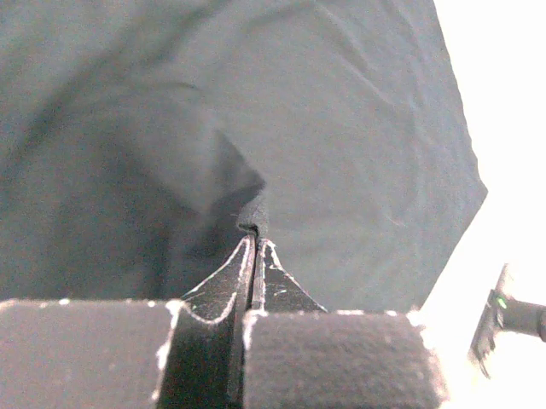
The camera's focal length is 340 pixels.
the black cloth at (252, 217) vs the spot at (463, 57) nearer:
the black cloth at (252, 217)
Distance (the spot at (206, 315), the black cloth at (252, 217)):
17.2 cm
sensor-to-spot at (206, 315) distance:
6.9 cm
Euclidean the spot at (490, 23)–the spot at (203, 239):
62.7 cm
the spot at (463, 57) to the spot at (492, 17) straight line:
13.0 cm
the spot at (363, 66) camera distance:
33.1 cm
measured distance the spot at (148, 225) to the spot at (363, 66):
26.2 cm
